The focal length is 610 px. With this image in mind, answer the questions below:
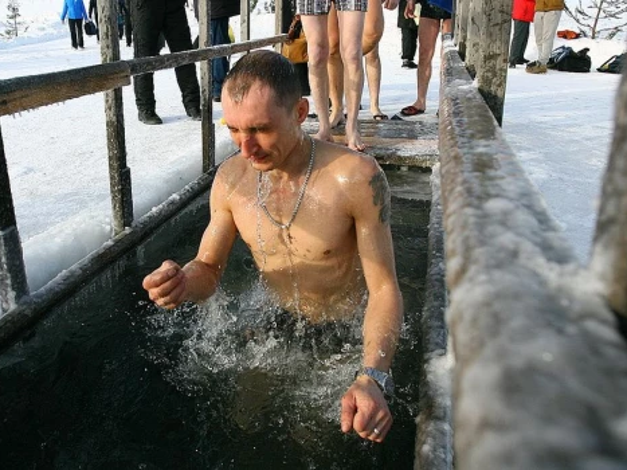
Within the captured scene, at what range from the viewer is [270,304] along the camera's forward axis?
9.28ft

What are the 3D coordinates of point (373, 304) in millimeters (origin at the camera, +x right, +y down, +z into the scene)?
(208, 238, 2094)

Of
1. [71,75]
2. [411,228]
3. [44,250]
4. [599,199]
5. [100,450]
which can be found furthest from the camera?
[411,228]

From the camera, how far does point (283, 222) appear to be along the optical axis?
2418 millimetres

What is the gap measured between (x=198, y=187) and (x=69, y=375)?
2.21 m

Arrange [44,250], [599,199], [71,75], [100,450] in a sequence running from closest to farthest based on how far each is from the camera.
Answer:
1. [599,199]
2. [100,450]
3. [71,75]
4. [44,250]

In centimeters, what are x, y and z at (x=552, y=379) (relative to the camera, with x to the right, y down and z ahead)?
(15, 9, 38)

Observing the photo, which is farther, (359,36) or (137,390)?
(359,36)

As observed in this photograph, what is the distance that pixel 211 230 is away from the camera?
2.54 metres

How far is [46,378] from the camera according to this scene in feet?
8.29

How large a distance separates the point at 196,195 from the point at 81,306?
5.45 feet

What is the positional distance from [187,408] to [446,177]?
183 cm

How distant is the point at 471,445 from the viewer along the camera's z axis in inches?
15.0

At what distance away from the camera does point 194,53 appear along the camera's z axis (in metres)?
4.11

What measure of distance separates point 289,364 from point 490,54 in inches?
68.5

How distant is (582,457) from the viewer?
34 centimetres

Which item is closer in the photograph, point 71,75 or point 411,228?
point 71,75

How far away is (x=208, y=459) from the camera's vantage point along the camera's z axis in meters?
2.20

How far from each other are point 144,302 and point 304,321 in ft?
3.11

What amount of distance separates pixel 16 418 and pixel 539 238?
2295mm

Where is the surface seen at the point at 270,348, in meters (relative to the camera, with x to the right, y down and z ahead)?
(-0.20, 0.52, 2.79)

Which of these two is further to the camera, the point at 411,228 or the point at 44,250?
the point at 411,228

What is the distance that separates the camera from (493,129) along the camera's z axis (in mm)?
1228
